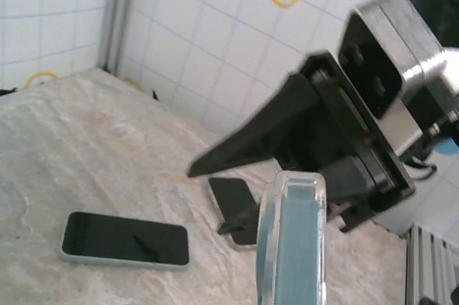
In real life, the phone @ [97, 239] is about one hundred forty-four millimetres long.
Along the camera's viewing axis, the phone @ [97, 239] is four hundred fifty-four millimetres out.
